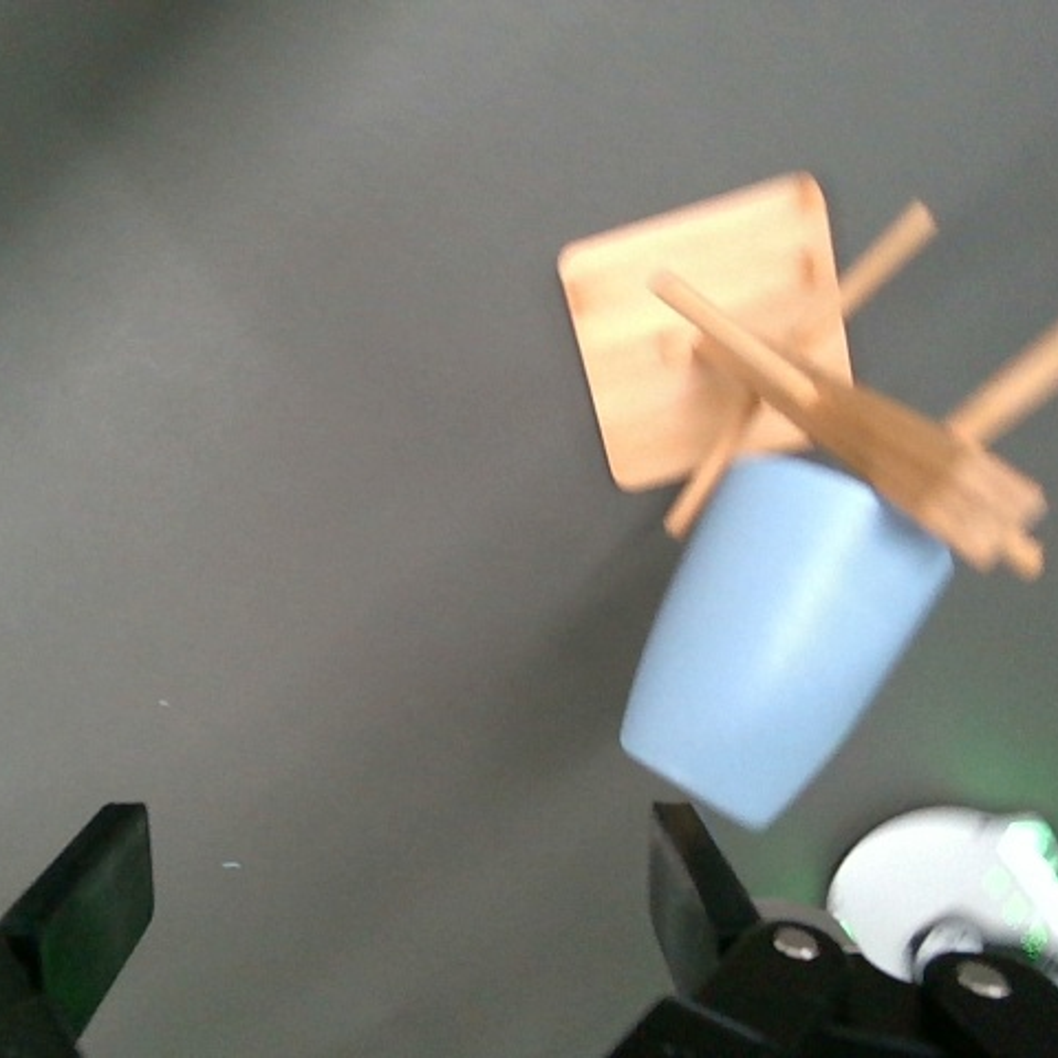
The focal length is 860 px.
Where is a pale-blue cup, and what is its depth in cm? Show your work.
Location: (803, 585)
Edges: (674, 782), (865, 485)
Size in the image = sqrt((865 - 674)^2 + (782 - 485)^2) = 353 px
True size ≈ 10.9 cm
Distance = focal length * true size / size in the image = 860 * 10.9 / 353 = 26.6 cm
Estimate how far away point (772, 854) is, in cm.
67.1
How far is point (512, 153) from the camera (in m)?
0.517
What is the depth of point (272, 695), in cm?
66.0
